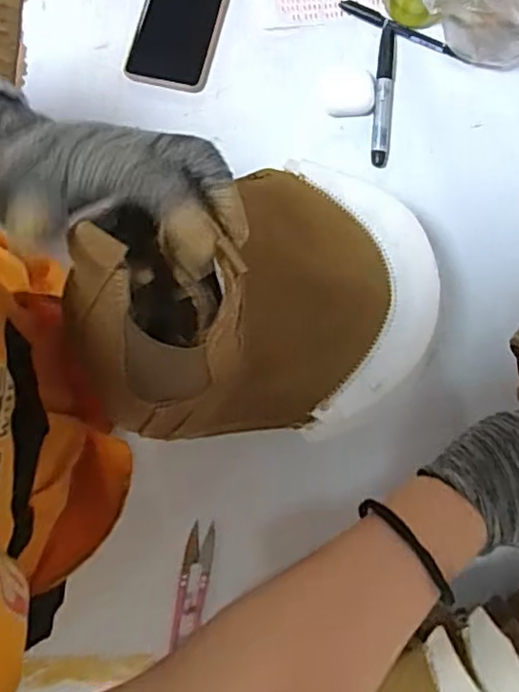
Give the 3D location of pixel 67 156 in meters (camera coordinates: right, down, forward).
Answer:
(-0.095, -0.099, 0.318)

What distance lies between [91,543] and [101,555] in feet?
0.36

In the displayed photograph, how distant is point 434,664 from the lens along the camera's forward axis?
429mm

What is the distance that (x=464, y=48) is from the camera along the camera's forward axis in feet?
1.78

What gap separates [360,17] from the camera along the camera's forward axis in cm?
56.3

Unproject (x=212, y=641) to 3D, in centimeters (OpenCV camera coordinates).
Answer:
(-1.6, 12.6, 34.9)

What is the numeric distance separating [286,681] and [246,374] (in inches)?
6.59

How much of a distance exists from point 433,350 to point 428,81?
0.26m

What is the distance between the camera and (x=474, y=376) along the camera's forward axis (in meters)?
0.57

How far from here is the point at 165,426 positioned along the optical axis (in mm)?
429

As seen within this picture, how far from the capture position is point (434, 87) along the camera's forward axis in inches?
22.09

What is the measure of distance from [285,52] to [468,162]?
0.21 m

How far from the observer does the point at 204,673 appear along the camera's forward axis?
0.33 meters

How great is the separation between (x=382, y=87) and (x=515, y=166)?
15.0 centimetres

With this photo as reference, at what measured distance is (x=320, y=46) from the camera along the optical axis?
0.57m

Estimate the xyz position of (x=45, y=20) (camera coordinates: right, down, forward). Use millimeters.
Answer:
(-220, -339, 617)

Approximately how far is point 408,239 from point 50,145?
0.910 feet

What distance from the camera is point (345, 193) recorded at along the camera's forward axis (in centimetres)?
47.9
